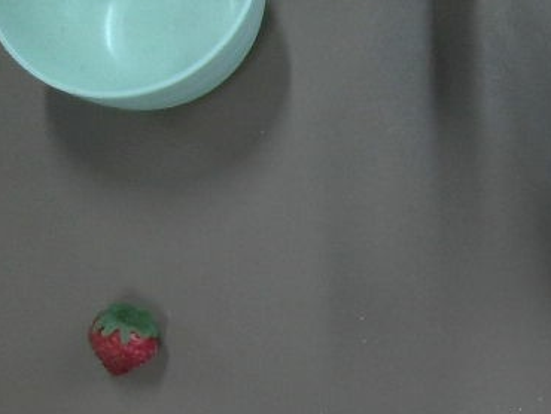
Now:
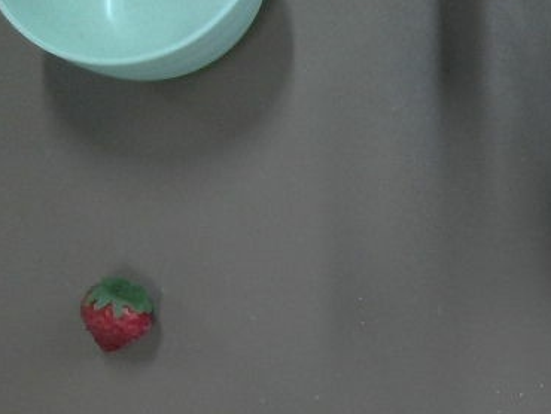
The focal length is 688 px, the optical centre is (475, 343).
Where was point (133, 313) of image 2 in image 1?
[140, 338]
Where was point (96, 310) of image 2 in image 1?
[103, 336]
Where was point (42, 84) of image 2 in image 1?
[44, 116]
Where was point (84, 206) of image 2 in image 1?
[89, 233]
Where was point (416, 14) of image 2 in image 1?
[409, 37]
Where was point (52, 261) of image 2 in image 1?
[60, 288]
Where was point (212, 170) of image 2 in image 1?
[213, 195]
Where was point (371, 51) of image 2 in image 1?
[366, 75]
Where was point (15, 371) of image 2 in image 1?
[26, 396]
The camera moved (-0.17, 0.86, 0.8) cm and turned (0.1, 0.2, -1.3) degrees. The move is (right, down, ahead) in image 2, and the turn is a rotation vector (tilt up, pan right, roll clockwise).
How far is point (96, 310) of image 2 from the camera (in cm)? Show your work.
In image 1: (103, 336)
Lens distortion: small
Without the rotation = (103, 336) rotated by (-0.1, -0.2, 1.3) degrees = (100, 329)
Shift in y = 329 - 310 = 19 px
Pixels from centre = 329 - 343 = -14 px
Depth = (focal length · move down - pixels from centre · move ahead) / shift = (688 · 0.86 - (-14) · 0.8) / 19 = (591.68 - (-11.2)) / 19 = 602.88 / 19 = 31.7 cm
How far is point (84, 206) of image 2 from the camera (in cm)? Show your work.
In image 1: (89, 233)
Lens distortion: small
Without the rotation = (89, 233) rotated by (-0.1, -0.2, 1.3) degrees = (89, 225)
Shift in y = 225 - 206 = 19 px
Pixels from centre = 225 - 343 = -118 px
Depth = (focal length · move down - pixels from centre · move ahead) / shift = (688 · 0.86 - (-118) · 0.8) / 19 = (591.68 - (-94.4)) / 19 = 686.08 / 19 = 36.1 cm
